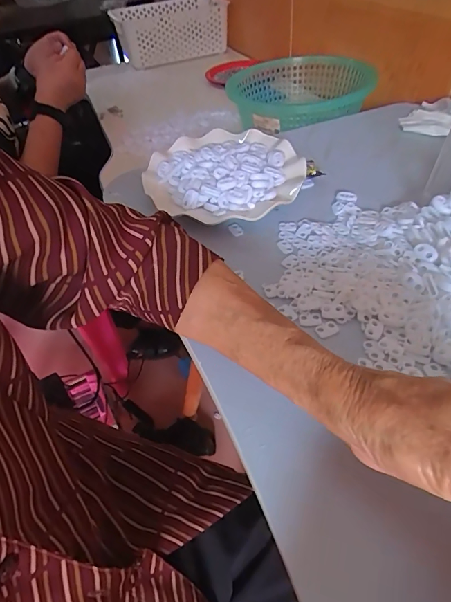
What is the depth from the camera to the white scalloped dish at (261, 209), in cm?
45.6
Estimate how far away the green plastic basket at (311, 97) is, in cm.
65.9
